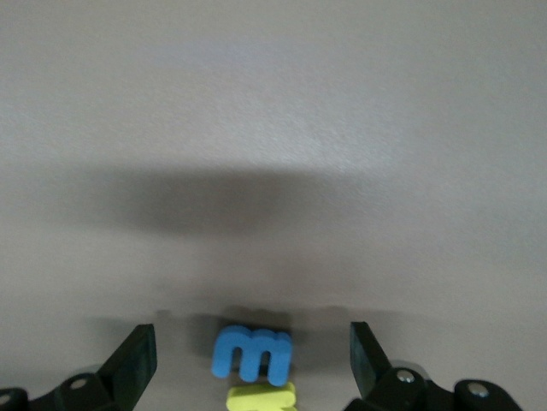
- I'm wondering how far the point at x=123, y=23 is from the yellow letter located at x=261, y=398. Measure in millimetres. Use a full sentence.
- Going straight from the yellow letter located at x=261, y=398 to the point at x=123, y=23 covers 187 millimetres.
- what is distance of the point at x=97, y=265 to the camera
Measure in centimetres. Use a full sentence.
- Seen from the camera, the point at x=97, y=265 lies at a depth of 15.9 centimetres.
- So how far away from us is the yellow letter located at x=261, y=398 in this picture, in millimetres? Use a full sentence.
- From the viewpoint of this photo, the yellow letter located at x=261, y=398 is 157 millimetres away.
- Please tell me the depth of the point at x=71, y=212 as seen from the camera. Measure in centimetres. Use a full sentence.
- From the viewpoint of this photo, the point at x=71, y=212 is 15.7 centimetres away.
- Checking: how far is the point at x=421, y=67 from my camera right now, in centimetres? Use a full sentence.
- From the lens, the point at x=421, y=67 is about 15.2 centimetres away.
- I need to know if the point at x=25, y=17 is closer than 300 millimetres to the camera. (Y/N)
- Y
